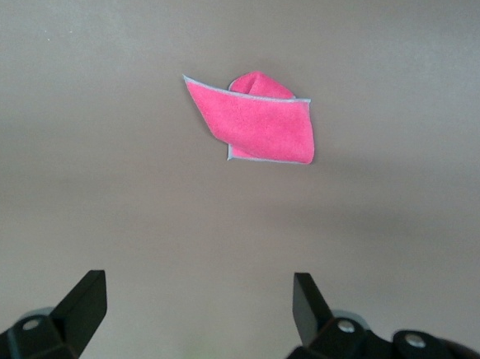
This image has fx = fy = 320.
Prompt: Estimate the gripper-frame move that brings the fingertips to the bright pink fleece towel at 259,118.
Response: 6.8 centimetres right; 8.9 centimetres up; 33.5 centimetres forward

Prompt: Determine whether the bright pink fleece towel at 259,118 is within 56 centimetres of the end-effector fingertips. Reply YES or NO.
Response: YES

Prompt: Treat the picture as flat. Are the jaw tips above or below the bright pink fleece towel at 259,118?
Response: below

